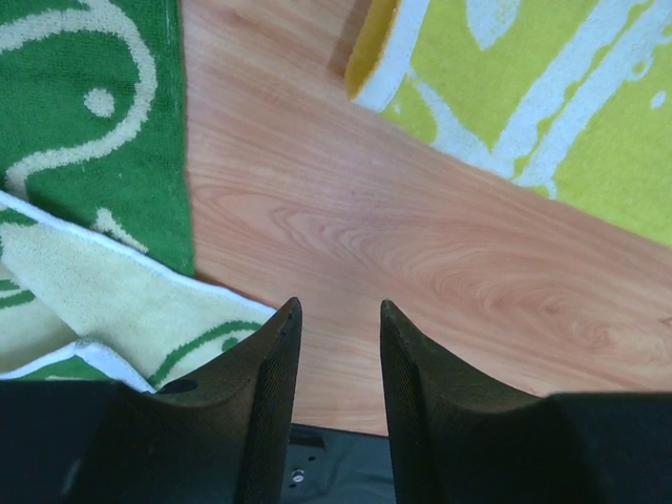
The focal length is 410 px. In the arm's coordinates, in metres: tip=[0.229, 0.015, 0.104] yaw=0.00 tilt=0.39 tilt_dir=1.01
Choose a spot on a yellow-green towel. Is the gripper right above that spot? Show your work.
Yellow-green towel: pixel (544, 93)
Where the gripper would land: (304, 205)
Error right in the image ≈ 0.132 m
Error up in the image ≈ 0.058 m
Image right, in the arm's axes = (cos(yaw), sin(yaw)) = (cos(0.00), sin(0.00)) = (1.000, 0.000)
Image up, in the arm's axes = (-sin(yaw), cos(yaw)) = (0.000, 1.000)
Move = error right × image right + error up × image up = 0.132 × (1.000, 0.000) + 0.058 × (0.000, 1.000) = (0.132, 0.058) m
Goal = tip + move = (0.229, 0.015) + (0.132, 0.058) = (0.361, 0.073) m
Length of the move = √(0.132² + 0.058²) = 0.144 m
Lined up (within 0.02 m)? 0.144 ≥ 0.02, so no
